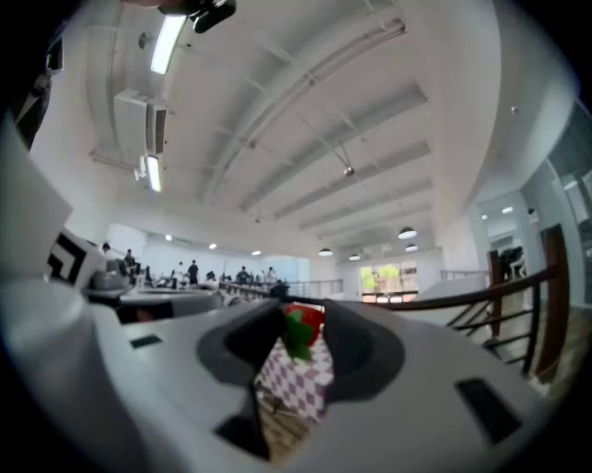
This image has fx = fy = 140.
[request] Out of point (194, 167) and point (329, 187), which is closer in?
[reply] That would be point (194, 167).
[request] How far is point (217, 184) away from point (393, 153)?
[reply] About 4.60 meters.
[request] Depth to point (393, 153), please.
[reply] Roughly 2.79 meters.
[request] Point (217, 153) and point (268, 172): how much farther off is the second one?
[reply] 0.88 meters farther.
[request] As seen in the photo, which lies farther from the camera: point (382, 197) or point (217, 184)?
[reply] Point (382, 197), by depth.
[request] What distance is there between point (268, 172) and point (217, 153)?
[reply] That's roughly 1.36 meters.
